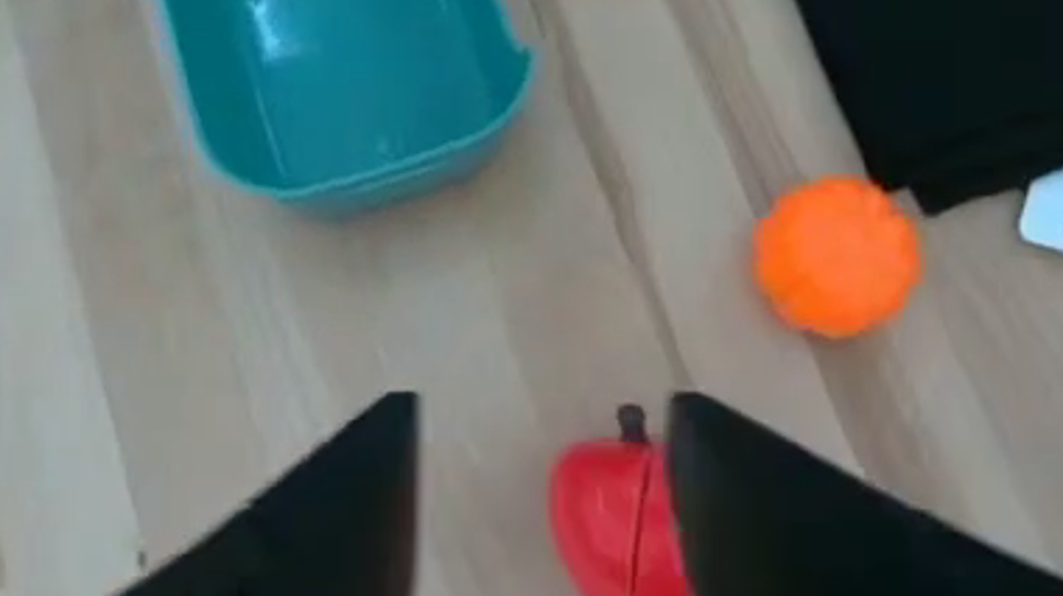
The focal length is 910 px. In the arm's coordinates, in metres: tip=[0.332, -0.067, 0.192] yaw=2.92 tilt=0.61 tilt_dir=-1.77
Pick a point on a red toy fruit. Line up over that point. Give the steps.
Red toy fruit: at (614, 527)
Spot straight below the gripper: (514, 498)
Error right in the image ≈ 0.027 m
Error up in the image ≈ -0.009 m
Image right, in the arm's axes = (cos(yaw), sin(yaw)) = (cos(2.92), sin(2.92)) = (-0.976, 0.220)
Image up, in the arm's axes = (-sin(yaw), cos(yaw)) = (-0.220, -0.976)
Move = error right × image right + error up × image up = 0.027 × (-0.976, 0.220) + (-0.009) × (-0.220, -0.976) = (-0.024, 0.015) m
New position = tip + move = (0.332, -0.067) + (-0.024, 0.015) = (0.308, -0.052) m
Length of the move = √((-0.024)² + 0.015²) = 0.028 m
Lined up already (within 0.02 m)? 0.028 ≥ 0.02, so no
